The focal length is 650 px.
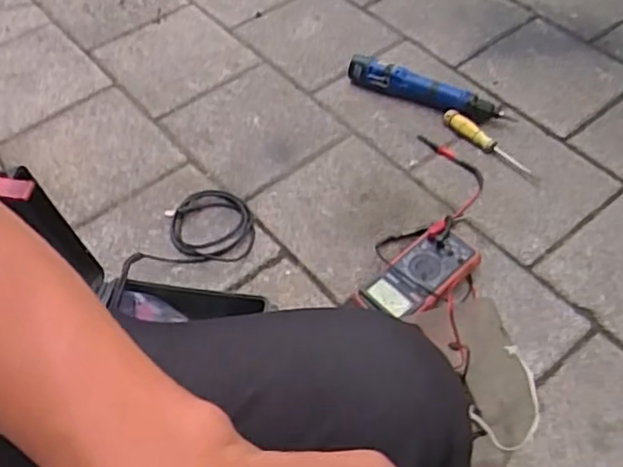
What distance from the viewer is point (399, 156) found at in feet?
3.533

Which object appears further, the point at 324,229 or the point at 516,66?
the point at 516,66

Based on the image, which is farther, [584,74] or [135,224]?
[584,74]

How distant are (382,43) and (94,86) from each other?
0.542 meters

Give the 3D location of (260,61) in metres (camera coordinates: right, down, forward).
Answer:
(-0.097, -0.327, 1.229)

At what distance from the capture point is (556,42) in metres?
1.232

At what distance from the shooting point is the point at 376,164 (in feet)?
3.508

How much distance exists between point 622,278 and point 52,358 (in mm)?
853

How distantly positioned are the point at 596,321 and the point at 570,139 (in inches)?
13.49

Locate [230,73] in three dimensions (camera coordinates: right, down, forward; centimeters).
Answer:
(-15.2, -30.0, 121.6)

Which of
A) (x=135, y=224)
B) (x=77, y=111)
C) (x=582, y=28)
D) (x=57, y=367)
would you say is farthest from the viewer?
(x=582, y=28)

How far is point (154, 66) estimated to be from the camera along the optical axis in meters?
1.213

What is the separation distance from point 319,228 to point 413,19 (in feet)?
1.773

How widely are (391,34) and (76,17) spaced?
0.633 meters

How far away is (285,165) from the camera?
1073 mm

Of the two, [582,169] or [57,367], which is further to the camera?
[582,169]

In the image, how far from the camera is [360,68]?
1147mm

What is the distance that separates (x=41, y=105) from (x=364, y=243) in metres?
0.631

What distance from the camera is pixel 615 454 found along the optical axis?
782 millimetres

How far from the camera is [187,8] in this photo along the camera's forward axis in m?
1.325

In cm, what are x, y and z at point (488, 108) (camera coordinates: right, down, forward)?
(30.1, -21.3, 110.6)

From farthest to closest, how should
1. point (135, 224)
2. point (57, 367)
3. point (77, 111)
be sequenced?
point (77, 111)
point (135, 224)
point (57, 367)

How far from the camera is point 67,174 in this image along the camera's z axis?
3.502ft
